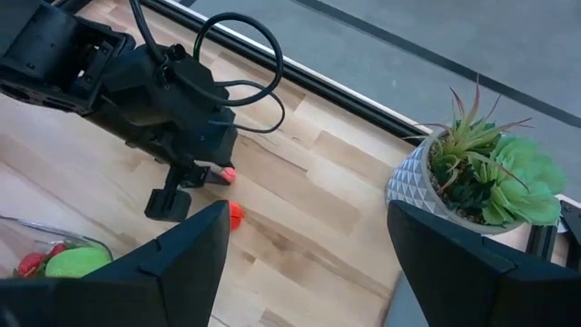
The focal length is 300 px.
<question>what correction lines the end effector up with the red fruit at <29, 266>? horizontal and vertical
Answer in centimetres. No need to be exact. Answer in JSON. Use signs: + is right and down.</question>
<answer>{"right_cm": -32, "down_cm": 18}</answer>
<question>Please estimate how far the red fruit at <29, 266> lies ahead of the gripper tips along its pointing axis. Answer in centimetres. No need to be exact. Answer in JSON.</question>
<answer>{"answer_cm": 19}</answer>
